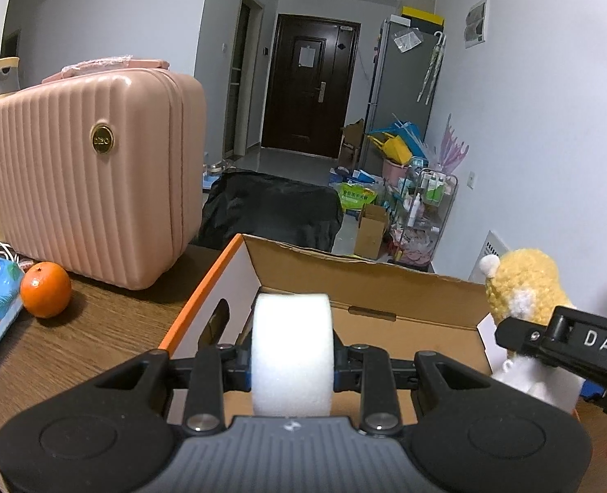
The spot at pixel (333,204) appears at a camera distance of 103.7 centimetres.
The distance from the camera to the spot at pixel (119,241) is 26.4 centimetres.
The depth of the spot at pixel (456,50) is 179.1 centimetres.
